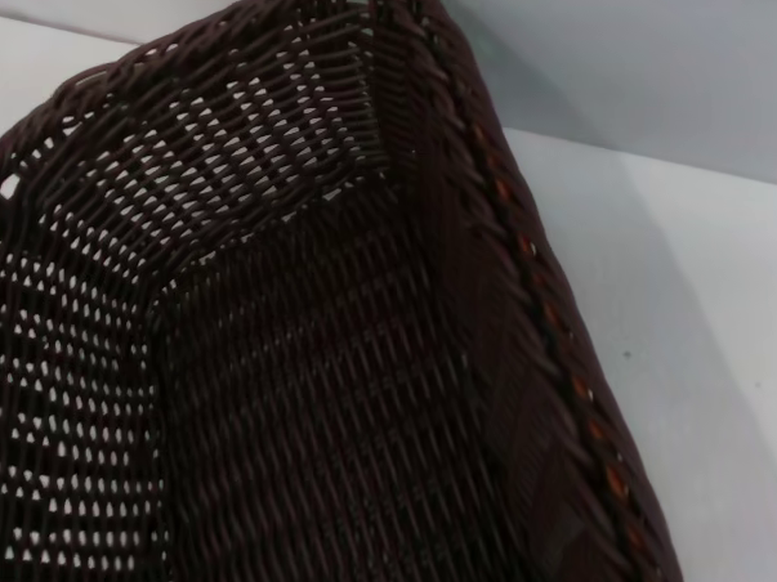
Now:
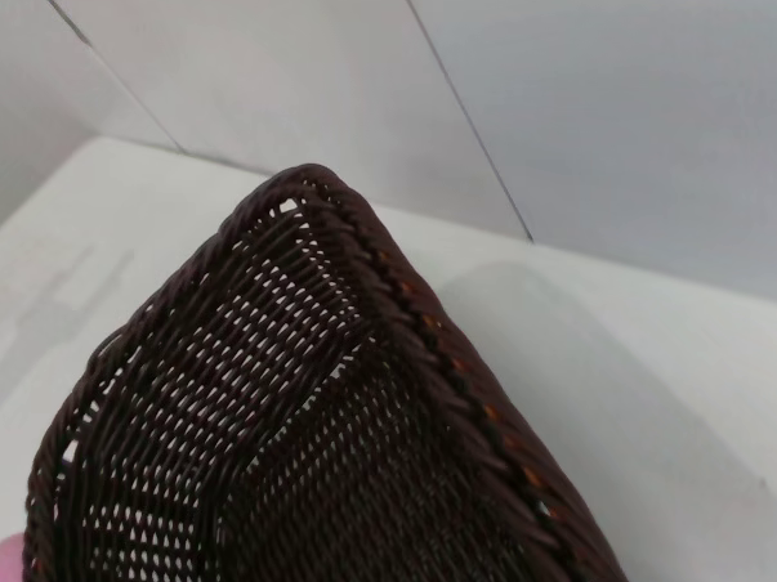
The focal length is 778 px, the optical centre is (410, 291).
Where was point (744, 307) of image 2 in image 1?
[607, 159]
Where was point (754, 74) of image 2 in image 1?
out of view
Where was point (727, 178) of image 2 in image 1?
[585, 12]
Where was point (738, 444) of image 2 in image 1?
[603, 314]
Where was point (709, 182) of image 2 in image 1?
[565, 18]
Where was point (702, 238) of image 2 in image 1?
[561, 85]
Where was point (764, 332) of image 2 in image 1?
[629, 187]
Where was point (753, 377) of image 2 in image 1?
[617, 239]
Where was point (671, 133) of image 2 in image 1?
out of view
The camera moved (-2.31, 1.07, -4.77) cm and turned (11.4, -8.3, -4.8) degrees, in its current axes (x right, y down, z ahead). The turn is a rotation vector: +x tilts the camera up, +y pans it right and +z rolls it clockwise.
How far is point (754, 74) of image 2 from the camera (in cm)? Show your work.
In image 1: out of view, so can't triangulate
Depth by eye ≈ 24.6 cm
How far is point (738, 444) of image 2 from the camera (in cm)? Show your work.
In image 1: (603, 314)
Lens distortion: small
Corrected for the turn = (603, 314) rotated by (-11.4, 8.3, 4.8) degrees = (726, 500)
Disparity in y = 500 - 444 = 56 px
Pixels from centre = 500 - 291 = 209 px
Depth = (focal length × move down - pixels from centre × move ahead) / disparity = (778 × 1.07 - 209 × (-4.77)) / 56 = (832.46 - (-996.93)) / 56 = 1829.39 / 56 = 32.7 cm
